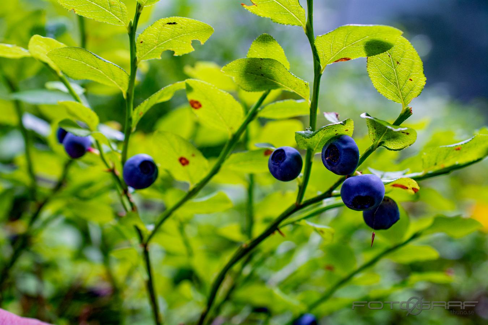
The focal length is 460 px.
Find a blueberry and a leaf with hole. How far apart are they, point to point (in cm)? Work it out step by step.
Blueberry: pixel (362, 192), depth ~ 7.7 cm
Leaf with hole: pixel (171, 36), depth ~ 8.7 cm
Offset across the image ~ 4.4 cm
Depth offset = 8.7 - 7.7 = 1.0 cm
Straight-line distance = sqrt(offset across the image**2 + depth offset**2) = sqrt(4.4**2 + 1.0**2) = 4.5 cm
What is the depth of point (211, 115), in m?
0.101
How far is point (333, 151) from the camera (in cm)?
7.9
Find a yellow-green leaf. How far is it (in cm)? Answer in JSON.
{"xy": [89, 67], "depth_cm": 8.9}
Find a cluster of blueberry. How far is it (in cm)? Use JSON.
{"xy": [351, 187], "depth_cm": 7.8}
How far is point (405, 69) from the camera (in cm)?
8.0
